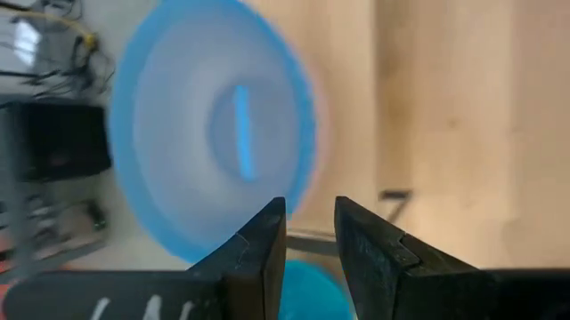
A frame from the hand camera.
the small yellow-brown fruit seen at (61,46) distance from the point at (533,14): Not in this picture
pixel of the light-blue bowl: (214,133)
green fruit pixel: Green fruit not found
